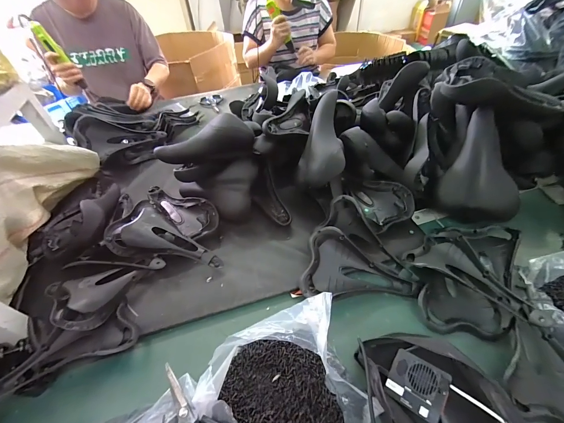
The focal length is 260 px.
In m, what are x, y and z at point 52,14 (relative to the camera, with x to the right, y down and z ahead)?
(-0.959, -0.823, 1.107)

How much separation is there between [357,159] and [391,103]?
39.1cm

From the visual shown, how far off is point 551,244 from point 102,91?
5.746ft

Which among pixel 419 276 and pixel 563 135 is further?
pixel 563 135

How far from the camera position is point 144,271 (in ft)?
1.91

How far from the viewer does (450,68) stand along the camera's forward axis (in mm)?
669

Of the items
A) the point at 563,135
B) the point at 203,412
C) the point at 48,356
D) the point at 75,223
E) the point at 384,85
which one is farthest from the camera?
the point at 384,85

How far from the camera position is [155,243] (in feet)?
1.88

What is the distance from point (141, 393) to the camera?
0.48m

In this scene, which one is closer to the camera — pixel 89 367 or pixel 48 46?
pixel 89 367

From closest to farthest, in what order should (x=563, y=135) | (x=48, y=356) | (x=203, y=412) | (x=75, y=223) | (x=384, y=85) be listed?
(x=203, y=412) < (x=48, y=356) < (x=75, y=223) < (x=563, y=135) < (x=384, y=85)

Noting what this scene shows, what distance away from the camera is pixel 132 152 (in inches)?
36.27

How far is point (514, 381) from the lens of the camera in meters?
0.42

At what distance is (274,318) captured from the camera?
466 millimetres

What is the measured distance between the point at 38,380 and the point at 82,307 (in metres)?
0.12

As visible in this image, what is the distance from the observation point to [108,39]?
1.15 metres

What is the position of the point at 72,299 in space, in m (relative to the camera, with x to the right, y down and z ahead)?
(-0.388, 0.163, 0.492)

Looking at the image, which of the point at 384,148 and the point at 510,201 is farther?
the point at 384,148

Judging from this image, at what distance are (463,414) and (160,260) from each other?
1.916ft

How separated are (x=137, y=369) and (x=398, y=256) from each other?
0.56 metres

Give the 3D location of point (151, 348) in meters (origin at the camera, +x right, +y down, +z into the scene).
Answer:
(-0.254, 0.267, 0.515)

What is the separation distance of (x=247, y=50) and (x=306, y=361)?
144.2cm

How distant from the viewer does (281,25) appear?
1168mm
